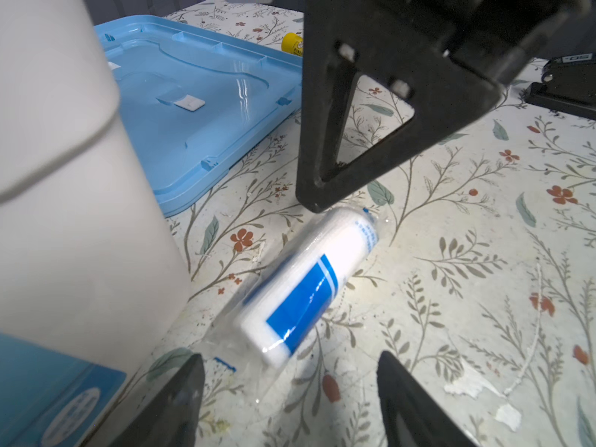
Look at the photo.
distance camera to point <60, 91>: 47 millimetres
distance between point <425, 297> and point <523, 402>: 55 millimetres
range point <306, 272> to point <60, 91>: 80 millimetres
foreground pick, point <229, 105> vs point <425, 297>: point <425, 297>
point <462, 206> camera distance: 186 millimetres
